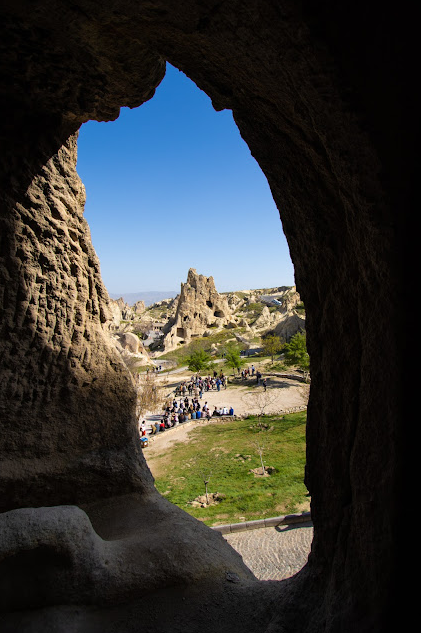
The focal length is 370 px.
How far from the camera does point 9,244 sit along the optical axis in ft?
13.7

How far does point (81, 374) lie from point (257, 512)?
9077 mm

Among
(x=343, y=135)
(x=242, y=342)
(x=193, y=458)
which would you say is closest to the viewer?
(x=343, y=135)

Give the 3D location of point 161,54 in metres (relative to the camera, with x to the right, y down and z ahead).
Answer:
(-0.40, -2.13, 2.98)

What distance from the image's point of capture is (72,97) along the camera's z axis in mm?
3656

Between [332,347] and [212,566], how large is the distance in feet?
9.59

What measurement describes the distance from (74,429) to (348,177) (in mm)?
4459

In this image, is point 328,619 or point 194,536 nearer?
point 328,619

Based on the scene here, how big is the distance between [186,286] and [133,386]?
4831 cm

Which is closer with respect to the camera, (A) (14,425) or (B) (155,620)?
(B) (155,620)

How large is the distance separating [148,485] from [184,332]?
45.6 metres

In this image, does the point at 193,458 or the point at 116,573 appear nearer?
the point at 116,573

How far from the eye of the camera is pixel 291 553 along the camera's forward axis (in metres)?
8.98

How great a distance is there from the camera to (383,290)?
2054 mm

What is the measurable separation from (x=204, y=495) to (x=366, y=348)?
41.1 feet

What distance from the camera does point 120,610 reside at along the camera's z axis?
3.51 metres

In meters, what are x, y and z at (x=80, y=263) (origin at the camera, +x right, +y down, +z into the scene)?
(-1.78, -0.72, 5.00)

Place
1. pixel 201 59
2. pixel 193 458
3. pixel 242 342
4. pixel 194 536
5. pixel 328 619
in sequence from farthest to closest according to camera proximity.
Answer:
pixel 242 342, pixel 193 458, pixel 194 536, pixel 201 59, pixel 328 619

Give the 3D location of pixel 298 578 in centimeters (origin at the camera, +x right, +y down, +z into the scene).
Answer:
(81, 242, 336)

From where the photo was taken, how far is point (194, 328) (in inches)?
2032

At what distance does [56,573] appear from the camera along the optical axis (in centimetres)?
329

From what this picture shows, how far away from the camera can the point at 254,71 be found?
97.1 inches

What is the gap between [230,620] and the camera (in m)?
3.55
